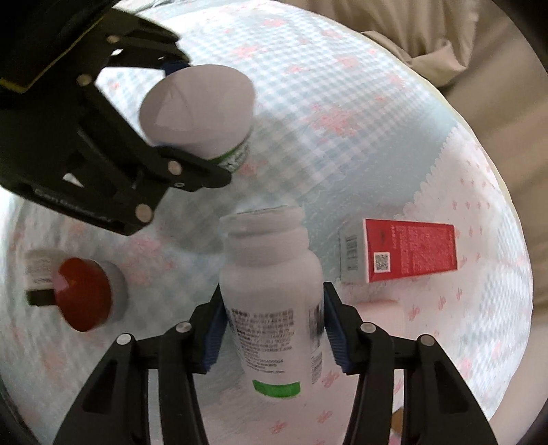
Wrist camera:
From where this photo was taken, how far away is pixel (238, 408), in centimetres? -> about 12.4 cm
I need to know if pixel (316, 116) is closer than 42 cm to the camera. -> yes
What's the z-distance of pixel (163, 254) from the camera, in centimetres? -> about 14.6 cm
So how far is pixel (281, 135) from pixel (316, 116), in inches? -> about 2.0 in
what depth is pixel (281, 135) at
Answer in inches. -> about 7.2 in
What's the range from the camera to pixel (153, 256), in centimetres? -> about 14.4 cm
